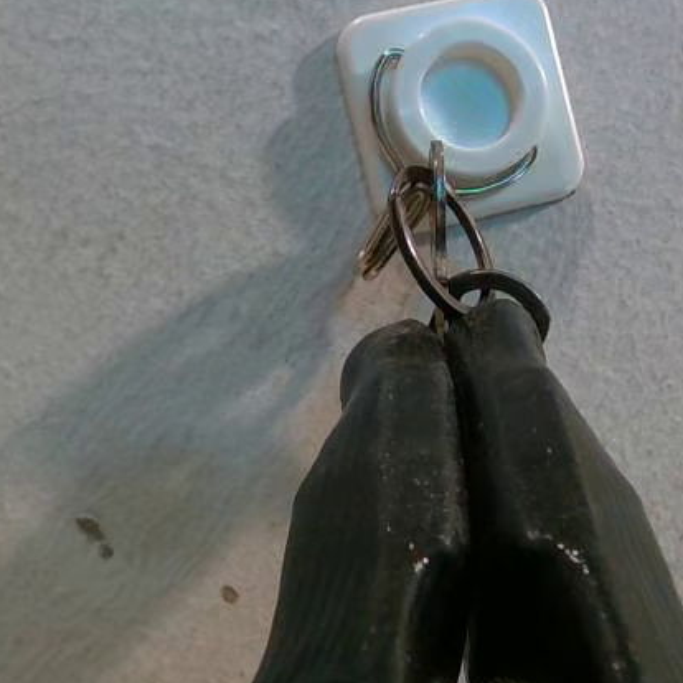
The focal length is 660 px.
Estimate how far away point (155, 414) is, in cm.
13.4
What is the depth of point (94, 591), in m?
0.135
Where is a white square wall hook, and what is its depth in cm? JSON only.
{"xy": [471, 80], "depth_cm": 13.0}
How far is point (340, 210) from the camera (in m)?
0.133
